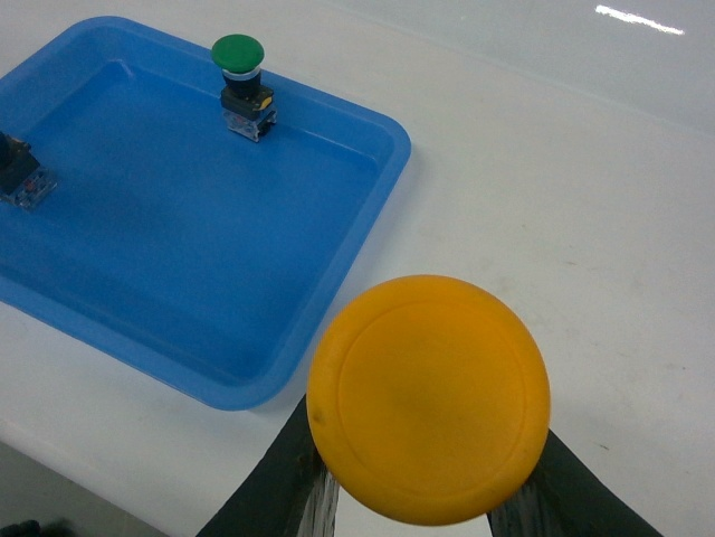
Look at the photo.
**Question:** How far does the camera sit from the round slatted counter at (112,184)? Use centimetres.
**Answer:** Not found.

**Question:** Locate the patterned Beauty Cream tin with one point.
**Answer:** Patterned Beauty Cream tin not found.

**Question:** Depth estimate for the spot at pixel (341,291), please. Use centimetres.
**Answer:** 32.9

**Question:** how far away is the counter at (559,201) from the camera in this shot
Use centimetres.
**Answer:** 38.8

